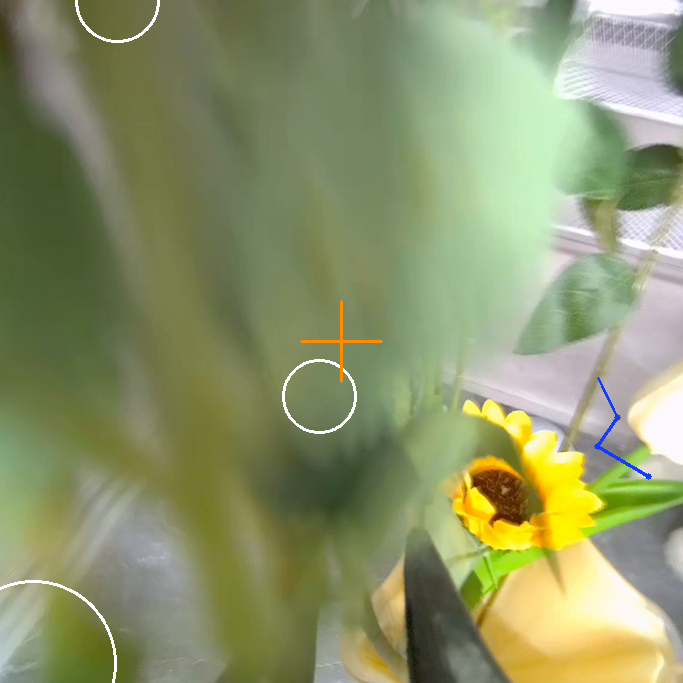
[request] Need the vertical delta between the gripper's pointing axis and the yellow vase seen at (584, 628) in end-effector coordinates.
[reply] 0.12 m down.
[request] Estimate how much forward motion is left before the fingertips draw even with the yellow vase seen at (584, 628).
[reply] 0.05 m.
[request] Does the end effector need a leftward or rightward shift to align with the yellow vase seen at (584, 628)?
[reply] Right.
